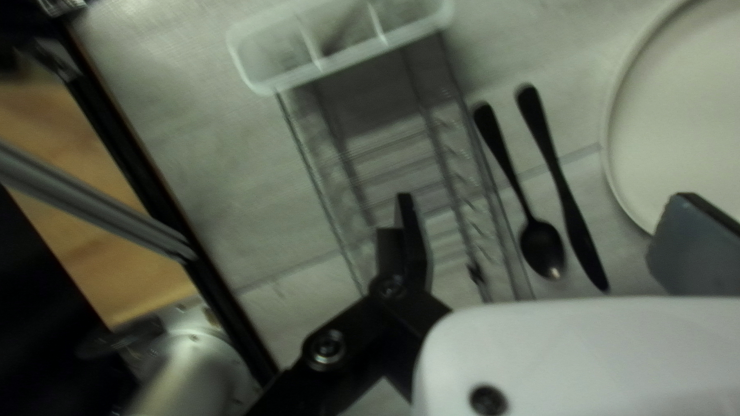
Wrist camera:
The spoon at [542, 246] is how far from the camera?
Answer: about 436 mm
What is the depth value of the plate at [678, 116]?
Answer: about 399 mm
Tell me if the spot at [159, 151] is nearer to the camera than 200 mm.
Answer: no
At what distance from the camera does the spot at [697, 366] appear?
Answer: about 70 mm
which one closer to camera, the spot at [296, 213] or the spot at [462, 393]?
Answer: the spot at [462, 393]
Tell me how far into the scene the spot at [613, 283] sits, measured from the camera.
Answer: about 457 mm
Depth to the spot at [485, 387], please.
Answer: about 70 mm
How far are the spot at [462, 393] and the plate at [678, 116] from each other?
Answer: about 451 mm
